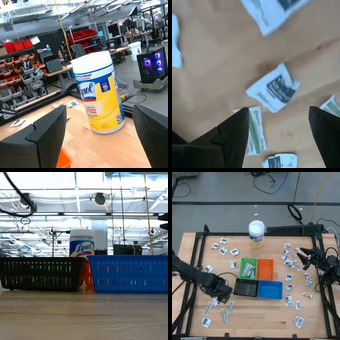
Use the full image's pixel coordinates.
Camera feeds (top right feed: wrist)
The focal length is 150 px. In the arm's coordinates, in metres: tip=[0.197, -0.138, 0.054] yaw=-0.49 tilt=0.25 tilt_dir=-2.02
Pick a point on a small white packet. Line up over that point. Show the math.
Small white packet: pixel (273, 88)
Spot straight below the gripper: (274, 76)
Offset right in the image ≈ -0.001 m
Offset up in the image ≈ -0.013 m
Image right, in the arm's axes = (cos(yaw), sin(yaw)) = (cos(-0.49), sin(-0.49)) = (0.882, -0.471)
Image up, in the arm's axes = (-sin(yaw), cos(yaw)) = (0.471, 0.882)
Move = offset right × image right + offset up × image up = -0.001 × (0.882, -0.471) + (-0.013) × (0.471, 0.882) = (-0.007, -0.011) m
New position = tip + move = (0.197, -0.138) + (-0.007, -0.011) = (0.190, -0.149) m
Length of the move = √((-0.007)² + (-0.011)²) = 0.013 m
Lined up already (within 0.02 m)? 0.013 < 0.02, so yes
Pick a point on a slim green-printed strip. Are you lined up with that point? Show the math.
Slim green-printed strip: pixel (255, 131)
Spot straight below the gripper: (274, 76)
Offset right in the image ≈ -0.022 m
Offset up in the image ≈ -0.089 m
Image right, in the arm's axes = (cos(yaw), sin(yaw)) = (cos(-0.49), sin(-0.49)) = (0.882, -0.471)
Image up, in the arm's axes = (-sin(yaw), cos(yaw)) = (0.471, 0.882)
Move = offset right × image right + offset up × image up = -0.022 × (0.882, -0.471) + (-0.089) × (0.471, 0.882) = (-0.061, -0.068) m
New position = tip + move = (0.197, -0.138) + (-0.061, -0.068) = (0.136, -0.206) m
Length of the move = √((-0.061)² + (-0.068)²) = 0.091 m
Lined up (within 0.02 m)? 0.091 ≥ 0.02, so no
